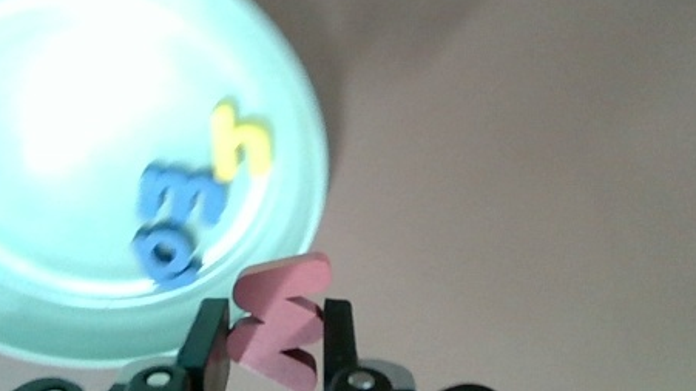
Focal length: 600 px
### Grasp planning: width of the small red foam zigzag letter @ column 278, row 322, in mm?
19 millimeters

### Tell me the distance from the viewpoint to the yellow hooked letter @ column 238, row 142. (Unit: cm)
25.6 centimeters

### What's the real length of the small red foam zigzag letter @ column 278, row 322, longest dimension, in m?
0.031 meters

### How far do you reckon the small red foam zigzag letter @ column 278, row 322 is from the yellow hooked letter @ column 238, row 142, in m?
0.117 meters

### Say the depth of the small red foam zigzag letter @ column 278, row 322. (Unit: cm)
14.9 centimeters

